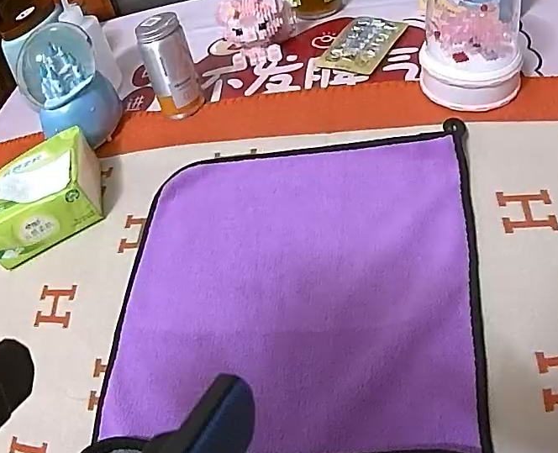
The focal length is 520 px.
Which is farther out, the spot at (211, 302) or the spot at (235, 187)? Probably the spot at (235, 187).
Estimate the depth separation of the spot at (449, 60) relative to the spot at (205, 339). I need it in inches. 2.7 inches behind.
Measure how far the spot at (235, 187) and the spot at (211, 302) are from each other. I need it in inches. Best guess: 4.6 inches.
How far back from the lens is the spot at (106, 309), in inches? I'd estimate 17.2 inches.
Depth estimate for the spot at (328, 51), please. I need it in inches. Roughly 22.9 inches from the viewpoint.
